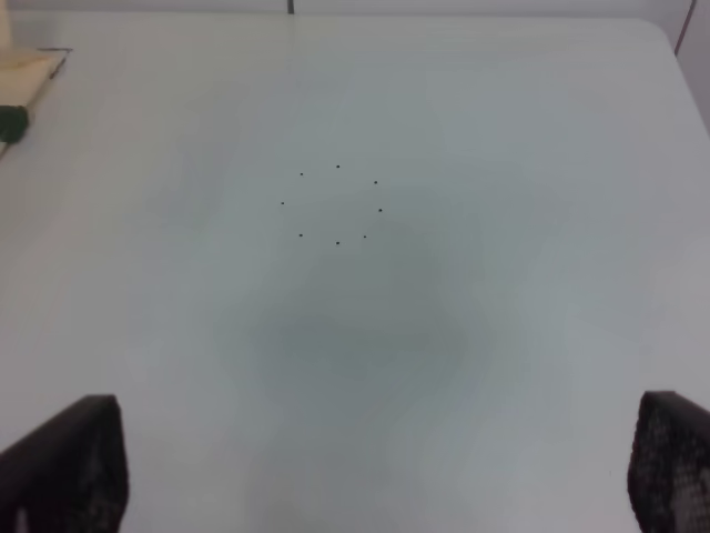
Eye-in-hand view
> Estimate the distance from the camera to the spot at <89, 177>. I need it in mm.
545 mm.
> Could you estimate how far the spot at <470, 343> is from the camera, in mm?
449 mm.
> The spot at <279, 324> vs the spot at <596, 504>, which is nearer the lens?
The spot at <596, 504>.
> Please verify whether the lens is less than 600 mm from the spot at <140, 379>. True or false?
True.
